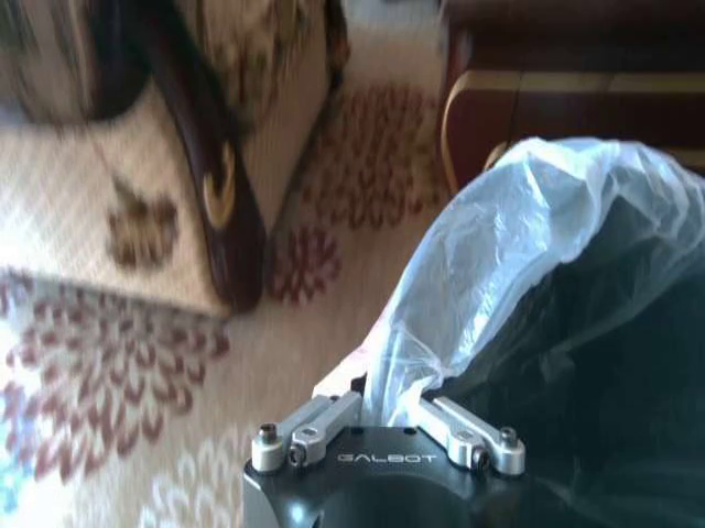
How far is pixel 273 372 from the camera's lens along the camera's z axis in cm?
84.1

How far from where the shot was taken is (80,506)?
2.234 feet

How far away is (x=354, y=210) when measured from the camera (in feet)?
3.575

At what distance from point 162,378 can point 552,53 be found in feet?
3.049

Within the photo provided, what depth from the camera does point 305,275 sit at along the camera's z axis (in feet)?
3.223

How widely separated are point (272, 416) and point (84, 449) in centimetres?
38.9

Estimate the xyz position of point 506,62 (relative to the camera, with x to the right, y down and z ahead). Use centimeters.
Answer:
(23.3, -23.8, 55.7)

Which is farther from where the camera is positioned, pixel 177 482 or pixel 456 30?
pixel 177 482

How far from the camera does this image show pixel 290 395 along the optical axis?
0.805 meters

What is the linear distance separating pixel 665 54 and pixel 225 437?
90.6 cm

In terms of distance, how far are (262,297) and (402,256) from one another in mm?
382

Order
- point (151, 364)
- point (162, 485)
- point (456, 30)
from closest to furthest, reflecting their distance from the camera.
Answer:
1. point (456, 30)
2. point (162, 485)
3. point (151, 364)

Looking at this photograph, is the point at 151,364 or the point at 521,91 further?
the point at 151,364

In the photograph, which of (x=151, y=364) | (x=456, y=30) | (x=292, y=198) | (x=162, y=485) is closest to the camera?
(x=456, y=30)

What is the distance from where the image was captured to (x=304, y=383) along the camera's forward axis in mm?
815

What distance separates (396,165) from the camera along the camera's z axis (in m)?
1.156

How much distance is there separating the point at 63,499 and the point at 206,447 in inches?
9.95

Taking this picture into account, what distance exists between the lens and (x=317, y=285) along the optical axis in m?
0.961

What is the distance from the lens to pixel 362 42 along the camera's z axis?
1628mm

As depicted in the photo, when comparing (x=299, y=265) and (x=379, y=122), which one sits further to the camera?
(x=379, y=122)

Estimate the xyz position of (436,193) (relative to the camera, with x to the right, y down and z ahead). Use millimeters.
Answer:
(239, -162, 1070)

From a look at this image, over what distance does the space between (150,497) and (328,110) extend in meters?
1.076

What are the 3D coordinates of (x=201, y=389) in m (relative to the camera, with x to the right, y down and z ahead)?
(-0.361, 0.217, 0.832)
